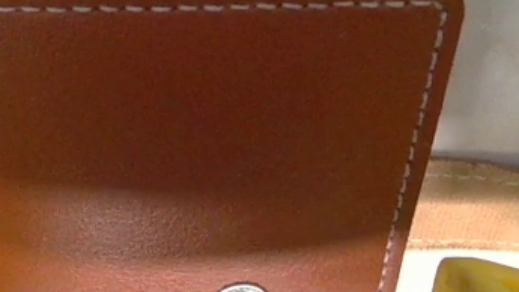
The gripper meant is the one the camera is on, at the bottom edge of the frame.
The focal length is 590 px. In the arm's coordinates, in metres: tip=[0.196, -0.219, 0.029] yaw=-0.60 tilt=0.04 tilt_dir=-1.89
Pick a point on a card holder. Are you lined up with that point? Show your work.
Card holder: pixel (185, 109)
Spot straight below the gripper: (208, 282)
Offset right in the image ≈ -0.003 m
Offset up in the image ≈ 0.033 m
Image right, in the arm's axes = (cos(yaw), sin(yaw)) = (cos(-0.60), sin(-0.60)) = (0.825, -0.565)
Image up, in the arm's axes = (-sin(yaw), cos(yaw)) = (0.565, 0.825)
Move = offset right * image right + offset up * image up = -0.003 * (0.825, -0.565) + 0.033 * (0.565, 0.825) = (0.016, 0.029) m
Target = tip + move = (0.196, -0.219) + (0.016, 0.029) = (0.212, -0.190) m
Distance to move = sqrt(0.016^2 + 0.029^2) = 0.033 m
Lined up (within 0.02 m)? 0.033 >= 0.02, so no
